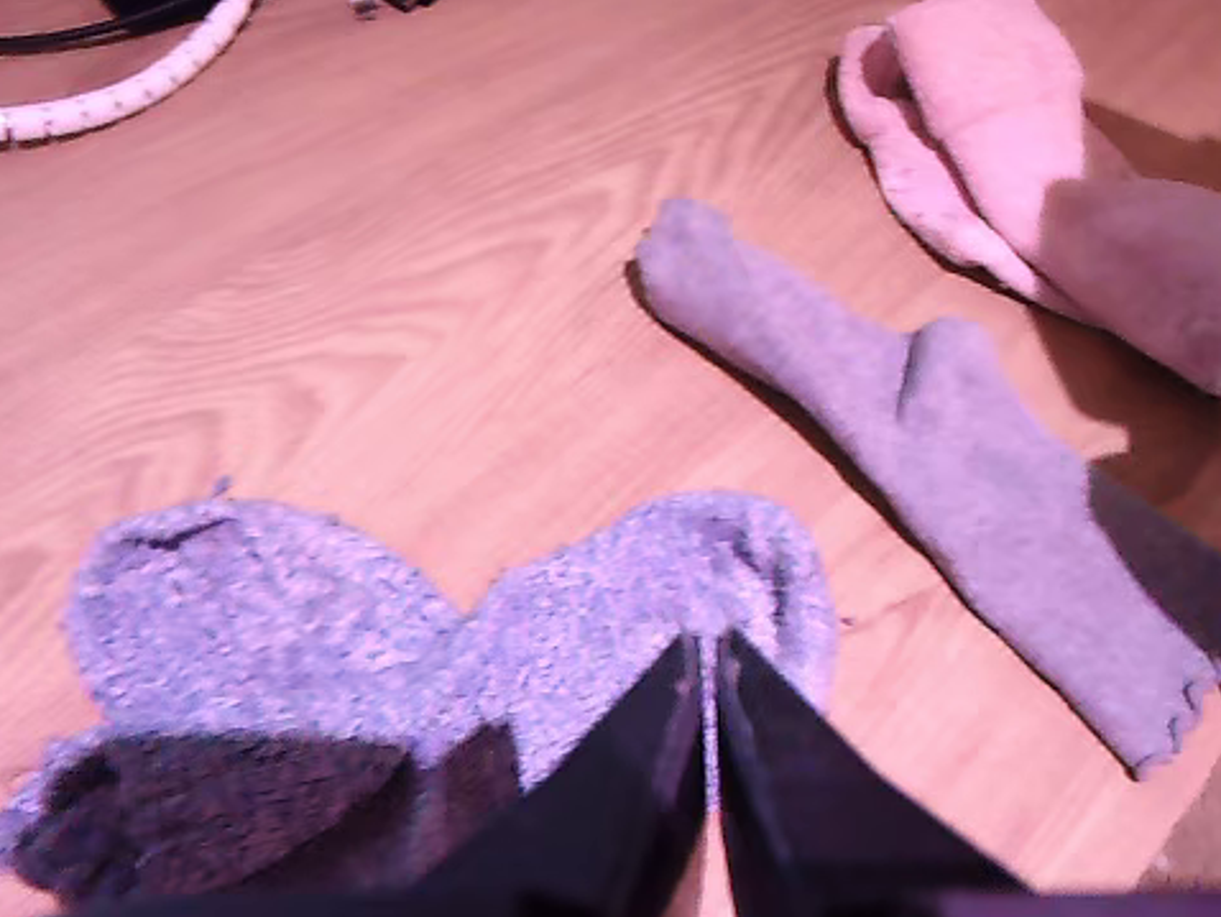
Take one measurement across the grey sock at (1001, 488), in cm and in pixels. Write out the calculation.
True size ≈ 21.5 cm
Edge pixels: (711, 209), (1208, 687)
Apparent size = sqrt((1208 - 711)^2 + (687 - 209)^2) = 690 px
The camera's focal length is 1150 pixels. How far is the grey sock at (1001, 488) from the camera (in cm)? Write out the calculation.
Depth = focal length * true size / apparent size = 1150 * 21.5 / 690 = 35.8 cm
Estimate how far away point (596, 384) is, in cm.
39.1
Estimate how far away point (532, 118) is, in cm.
45.3
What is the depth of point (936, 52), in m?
0.442
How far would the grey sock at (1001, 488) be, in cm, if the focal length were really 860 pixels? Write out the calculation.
Depth = focal length * true size / apparent size = 860 * 21.5 / 690 = 26.8 cm
